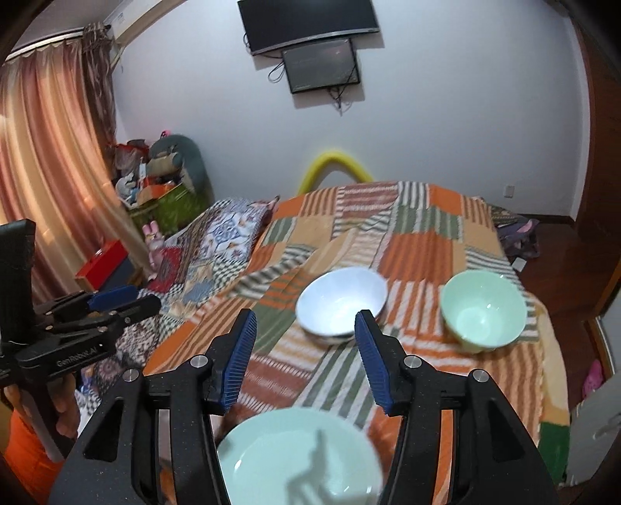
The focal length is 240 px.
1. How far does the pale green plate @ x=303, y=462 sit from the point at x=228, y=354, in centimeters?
Approx. 22.9 cm
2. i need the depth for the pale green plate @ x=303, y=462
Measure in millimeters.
Approx. 199 mm
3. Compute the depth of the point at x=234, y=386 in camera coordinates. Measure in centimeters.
Approx. 7.8 cm
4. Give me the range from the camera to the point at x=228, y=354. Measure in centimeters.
Approx. 8.3 cm
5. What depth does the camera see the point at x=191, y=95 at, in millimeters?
Approx. 1221 mm
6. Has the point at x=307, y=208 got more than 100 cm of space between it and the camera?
No
